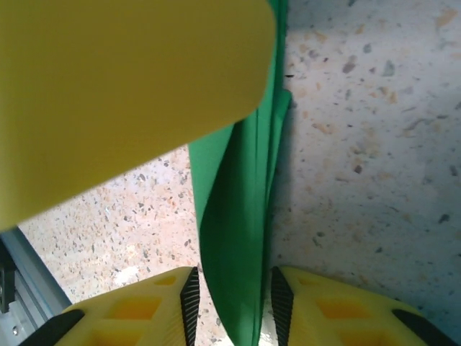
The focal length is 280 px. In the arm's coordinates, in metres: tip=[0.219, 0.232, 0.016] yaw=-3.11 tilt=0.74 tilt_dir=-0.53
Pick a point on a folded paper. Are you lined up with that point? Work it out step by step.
Folded paper: pixel (234, 217)
Spot straight below the gripper: (244, 275)
Gap right in the image ≈ -0.002 m
Gap up in the image ≈ 0.020 m
Image right, in the arm's axes = (cos(yaw), sin(yaw)) = (cos(-3.11), sin(-3.11)) = (-1.000, -0.032)
Image up, in the arm's axes = (-sin(yaw), cos(yaw)) = (0.032, -1.000)
Move = gap right · image right + gap up · image up = -0.002 · (-1.000, -0.032) + 0.020 · (0.032, -1.000) = (0.003, -0.020) m
New position = tip + move = (0.219, 0.232) + (0.003, -0.020) = (0.222, 0.212) m
Length of the move = √(0.003² + (-0.020)²) = 0.02022 m
Lined up (within 0.02 m)? 0.02022 ≥ 0.02, so no
